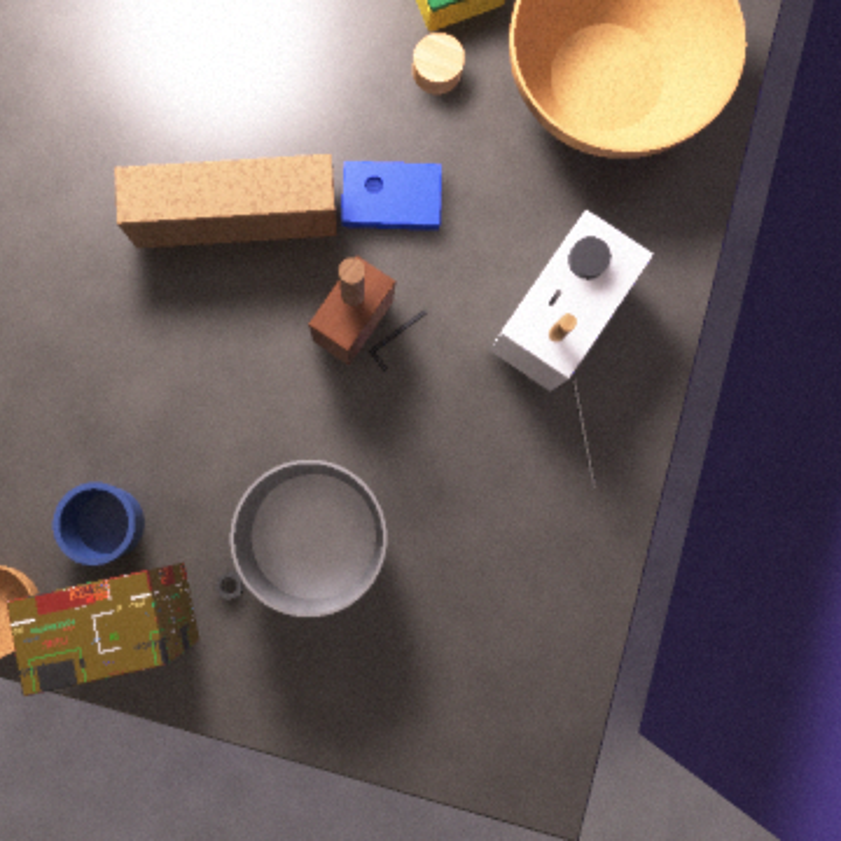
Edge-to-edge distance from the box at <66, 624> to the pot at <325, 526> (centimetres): 4.8 centimeters
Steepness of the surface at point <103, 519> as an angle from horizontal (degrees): 0 deg
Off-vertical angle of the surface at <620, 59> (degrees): 90 deg
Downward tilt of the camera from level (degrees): 83 deg
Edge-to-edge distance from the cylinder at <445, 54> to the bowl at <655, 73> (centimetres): 3.9 centimeters
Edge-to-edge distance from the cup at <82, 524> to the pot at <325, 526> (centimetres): 7.5 centimeters
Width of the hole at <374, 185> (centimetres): 1.5 centimeters
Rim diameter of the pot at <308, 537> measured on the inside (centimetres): 10.4 centimeters
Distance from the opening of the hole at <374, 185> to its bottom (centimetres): 0.7 centimeters
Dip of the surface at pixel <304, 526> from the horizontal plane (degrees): 0 deg
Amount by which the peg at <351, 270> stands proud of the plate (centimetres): 6.7 centimeters
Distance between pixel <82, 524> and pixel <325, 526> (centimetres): 18.7 centimeters
